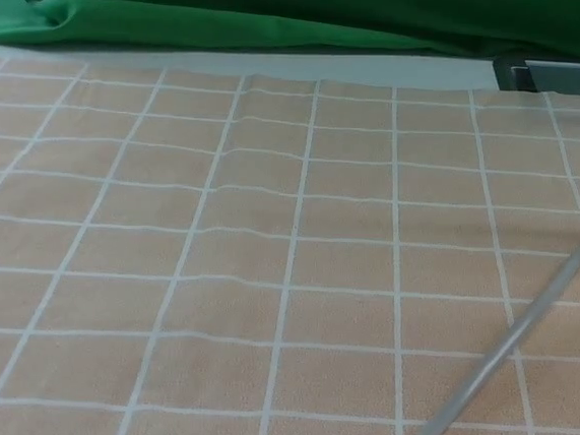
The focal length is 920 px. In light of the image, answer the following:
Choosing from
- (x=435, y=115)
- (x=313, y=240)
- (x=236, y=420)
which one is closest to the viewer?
(x=236, y=420)

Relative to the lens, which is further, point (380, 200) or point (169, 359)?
point (380, 200)

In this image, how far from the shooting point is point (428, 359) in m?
0.38

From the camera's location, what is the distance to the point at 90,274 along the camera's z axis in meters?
0.43

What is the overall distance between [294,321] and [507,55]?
14.28 inches

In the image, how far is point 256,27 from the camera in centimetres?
68.0

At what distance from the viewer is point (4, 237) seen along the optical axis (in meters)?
0.46

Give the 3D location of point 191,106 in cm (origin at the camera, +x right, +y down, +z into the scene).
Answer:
(-6.1, -7.0, 59.8)

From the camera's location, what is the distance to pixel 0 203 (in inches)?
19.15

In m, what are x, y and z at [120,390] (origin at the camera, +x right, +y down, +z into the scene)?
(-0.065, 0.067, 0.362)

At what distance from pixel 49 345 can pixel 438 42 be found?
0.40 meters

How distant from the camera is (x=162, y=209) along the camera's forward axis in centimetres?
48.4

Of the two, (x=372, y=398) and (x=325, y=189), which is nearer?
(x=372, y=398)

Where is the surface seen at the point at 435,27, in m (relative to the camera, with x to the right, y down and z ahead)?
(0.106, -0.139, 0.672)

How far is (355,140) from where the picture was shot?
55.8 cm

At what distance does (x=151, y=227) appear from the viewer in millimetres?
468

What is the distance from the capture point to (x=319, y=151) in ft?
1.79

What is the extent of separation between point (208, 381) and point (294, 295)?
0.224ft

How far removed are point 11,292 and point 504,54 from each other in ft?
1.36

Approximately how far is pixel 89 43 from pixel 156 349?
0.36 metres

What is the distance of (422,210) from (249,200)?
0.09 metres

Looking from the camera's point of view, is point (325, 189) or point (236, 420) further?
point (325, 189)

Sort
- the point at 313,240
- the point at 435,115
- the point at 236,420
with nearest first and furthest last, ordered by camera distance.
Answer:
the point at 236,420 < the point at 313,240 < the point at 435,115
